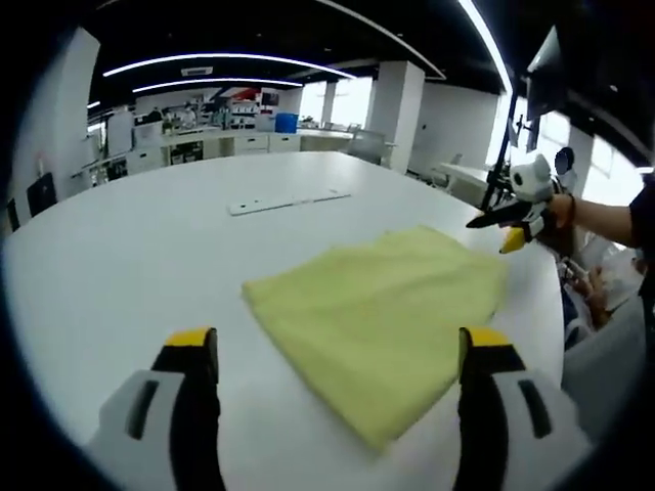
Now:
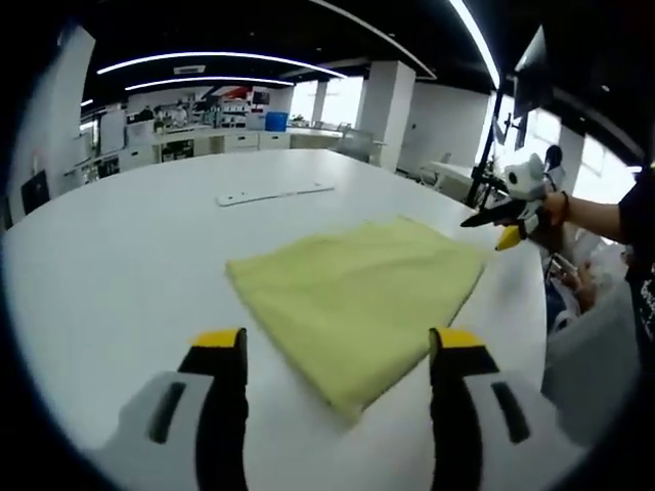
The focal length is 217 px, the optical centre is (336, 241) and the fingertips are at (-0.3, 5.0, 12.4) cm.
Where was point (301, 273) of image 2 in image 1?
[323, 295]
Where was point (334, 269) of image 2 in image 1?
[355, 288]
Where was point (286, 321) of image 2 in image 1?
[311, 352]
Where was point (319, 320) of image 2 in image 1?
[346, 350]
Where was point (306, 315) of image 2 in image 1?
[332, 344]
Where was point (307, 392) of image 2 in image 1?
[337, 425]
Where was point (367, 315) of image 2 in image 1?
[395, 342]
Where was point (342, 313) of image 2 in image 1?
[369, 341]
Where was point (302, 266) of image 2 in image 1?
[323, 287]
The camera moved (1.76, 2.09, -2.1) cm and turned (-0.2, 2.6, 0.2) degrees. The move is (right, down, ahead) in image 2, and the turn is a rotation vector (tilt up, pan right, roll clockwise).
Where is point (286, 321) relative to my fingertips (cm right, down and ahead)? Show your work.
Same point in image 1: (311, 352)
Lens distortion: too large to triangulate
Depth ≈ 18.7 cm
Right of the camera ≈ -4.6 cm
Down from the camera ≈ 7.4 cm
Offset = (right, down, depth) - fingertips = (-4.6, 7.4, 18.7) - (-0.3, 5.0, 12.4) = (-4.3, 2.4, 6.3) cm
Would the fingertips close on that exact spot? no
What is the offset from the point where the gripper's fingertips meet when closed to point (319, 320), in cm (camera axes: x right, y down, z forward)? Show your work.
Same point in image 1: (346, 350)
Lens distortion: too large to triangulate
Depth ≈ 19.5 cm
Right of the camera ≈ -1.5 cm
Down from the camera ≈ 7.5 cm
Offset = (right, down, depth) - fingertips = (-1.5, 7.5, 19.5) - (-0.3, 5.0, 12.4) = (-1.2, 2.5, 7.1) cm
Would the fingertips close on that exact spot? no
